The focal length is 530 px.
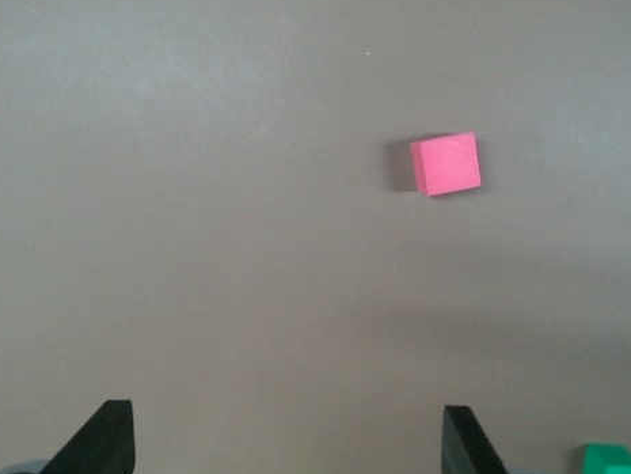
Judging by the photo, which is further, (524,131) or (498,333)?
(498,333)

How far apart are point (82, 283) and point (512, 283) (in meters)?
0.535

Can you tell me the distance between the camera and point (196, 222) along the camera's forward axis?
64.1cm

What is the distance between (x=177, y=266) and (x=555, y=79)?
0.504 m

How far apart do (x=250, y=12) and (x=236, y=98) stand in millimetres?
97

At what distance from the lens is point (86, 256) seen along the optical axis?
2.130 feet

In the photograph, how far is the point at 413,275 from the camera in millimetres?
650

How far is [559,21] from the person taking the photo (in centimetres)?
59.6

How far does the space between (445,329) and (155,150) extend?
0.419m

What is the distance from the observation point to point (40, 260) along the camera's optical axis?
650 mm

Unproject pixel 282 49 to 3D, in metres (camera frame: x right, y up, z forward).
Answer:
(-0.037, 0.216, 0.605)

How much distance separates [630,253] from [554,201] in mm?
119

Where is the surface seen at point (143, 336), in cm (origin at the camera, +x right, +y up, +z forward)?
(-21.7, -12.5, 66.6)

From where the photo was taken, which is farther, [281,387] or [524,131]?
[281,387]

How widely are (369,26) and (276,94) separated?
13.2 centimetres

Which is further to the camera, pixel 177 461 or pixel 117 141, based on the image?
pixel 177 461

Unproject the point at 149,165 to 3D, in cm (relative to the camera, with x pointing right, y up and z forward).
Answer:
(-19.7, 8.6, 62.9)

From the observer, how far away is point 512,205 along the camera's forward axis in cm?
63.4

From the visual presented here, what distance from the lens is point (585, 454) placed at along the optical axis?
2.259ft

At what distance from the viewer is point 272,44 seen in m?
0.604

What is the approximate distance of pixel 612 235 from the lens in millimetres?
639
